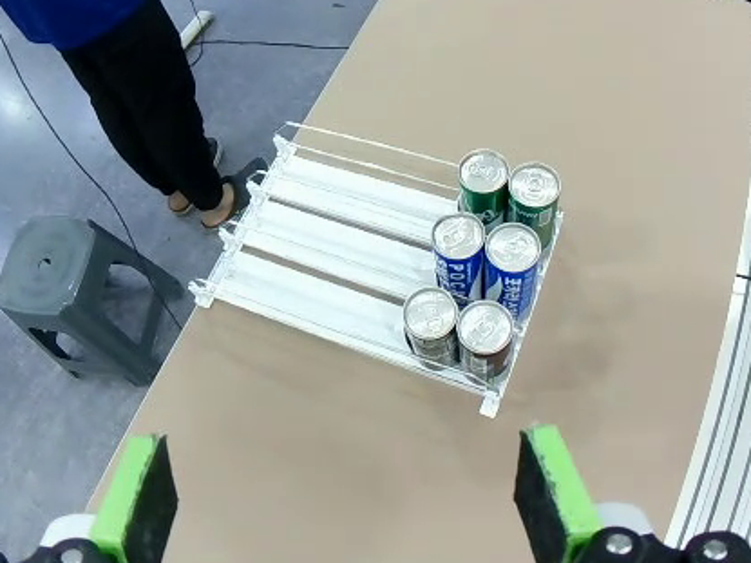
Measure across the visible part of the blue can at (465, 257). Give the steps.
Actual size ≈ 4.6 cm
Endpoints: (435, 257), (484, 257)
Size in pixels = 484 - 435 = 49 px
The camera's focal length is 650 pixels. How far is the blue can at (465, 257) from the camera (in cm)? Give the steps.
Depth = focal length · actual size / size in pixels = 650 · 4.6 / 49 = 61.0 cm
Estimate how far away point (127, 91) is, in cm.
135.0
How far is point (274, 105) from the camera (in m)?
2.100
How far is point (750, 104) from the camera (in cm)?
76.8
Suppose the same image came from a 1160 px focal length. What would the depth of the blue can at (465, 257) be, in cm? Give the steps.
Depth = focal length · actual size / size in pixels = 1160 · 4.6 / 49 = 108.9 cm
